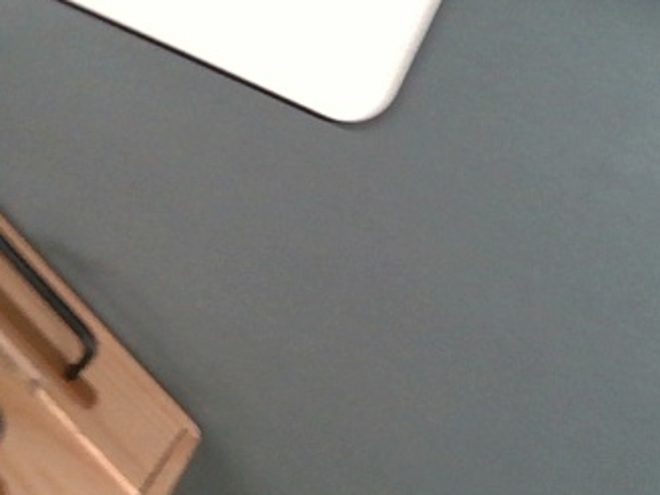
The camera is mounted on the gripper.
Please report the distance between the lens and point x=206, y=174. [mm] 596 mm
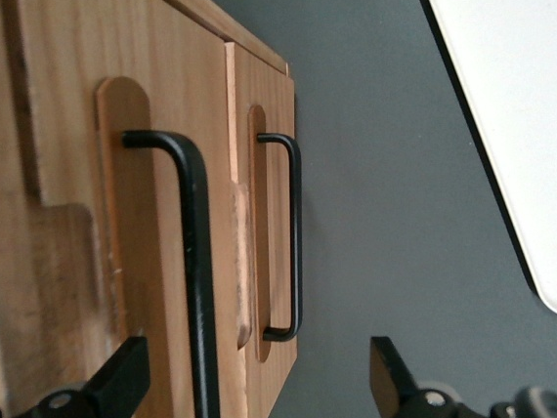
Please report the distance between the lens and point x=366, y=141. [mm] 388 mm
